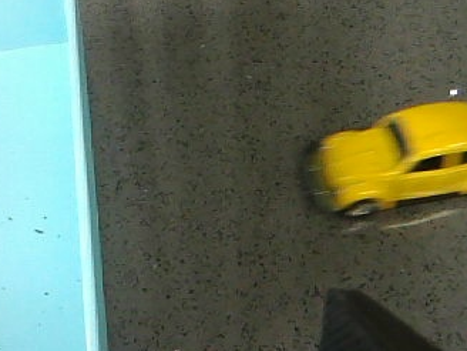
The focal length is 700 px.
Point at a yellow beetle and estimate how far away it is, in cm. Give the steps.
Position in the image: (440, 147)
Edge pixels: (410, 108), (426, 196)
Span in the image = √((426 - 410)² + (196 - 108)²) = 89 px
True span ≈ 4.7 cm
Distance from the camera = focal length × true span / span in the image = 700 × 4.7 / 89 = 37.0 cm
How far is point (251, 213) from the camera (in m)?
0.391
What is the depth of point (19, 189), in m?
0.417
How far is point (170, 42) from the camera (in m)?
0.492
